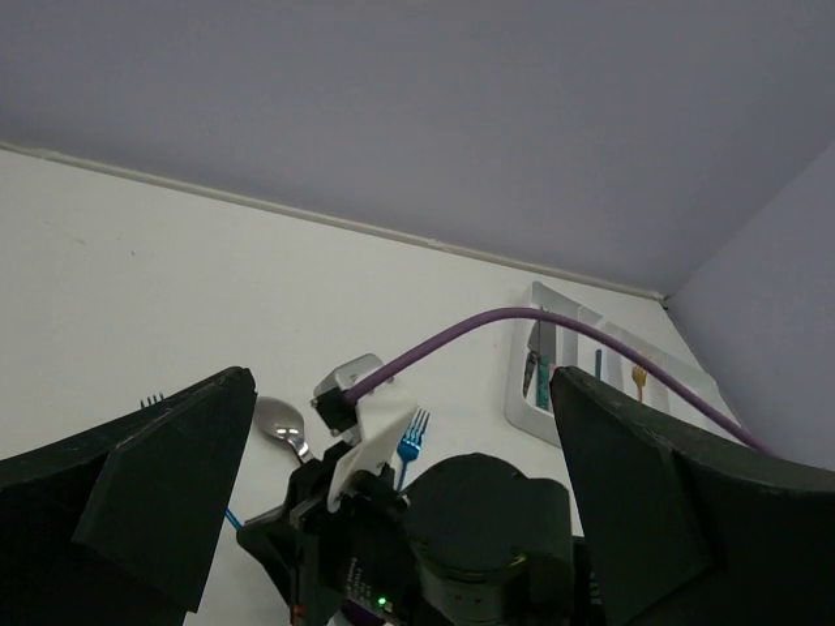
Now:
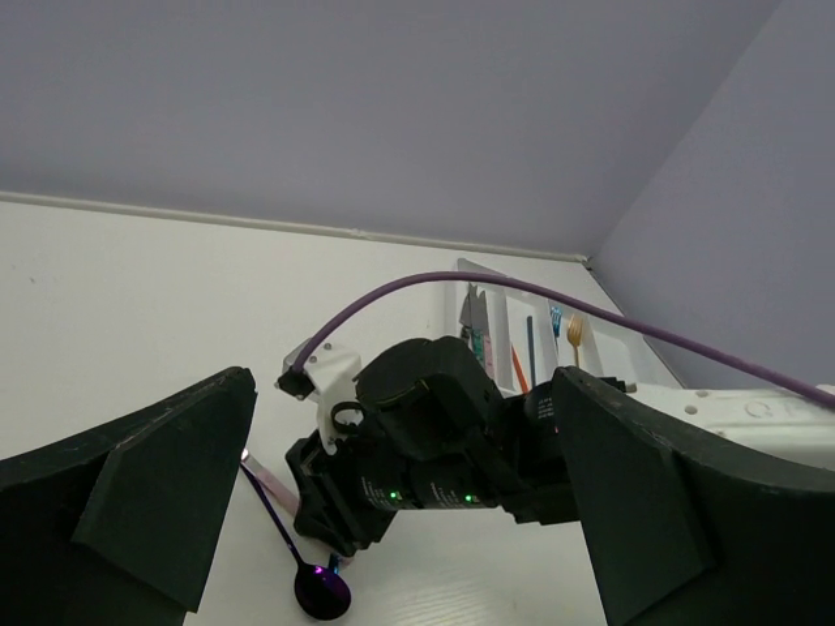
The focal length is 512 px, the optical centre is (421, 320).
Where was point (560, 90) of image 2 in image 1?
[662, 123]
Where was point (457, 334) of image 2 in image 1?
[523, 359]
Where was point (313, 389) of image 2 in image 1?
moved
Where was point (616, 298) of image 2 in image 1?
[691, 342]
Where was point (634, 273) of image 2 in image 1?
[714, 319]
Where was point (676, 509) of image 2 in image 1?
on the gripper
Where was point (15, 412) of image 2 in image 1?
[102, 377]
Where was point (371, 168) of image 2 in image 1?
[457, 182]
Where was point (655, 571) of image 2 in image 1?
on the gripper
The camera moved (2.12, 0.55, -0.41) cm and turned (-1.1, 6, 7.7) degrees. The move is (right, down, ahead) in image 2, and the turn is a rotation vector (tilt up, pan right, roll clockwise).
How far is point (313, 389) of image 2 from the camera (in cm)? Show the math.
In image 1: it moved, so can't triangulate
Estimated depth ≈ 36.0 cm
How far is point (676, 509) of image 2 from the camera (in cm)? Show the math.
In image 1: it moves with the camera, so can't triangulate
Estimated depth ≈ 7.8 cm
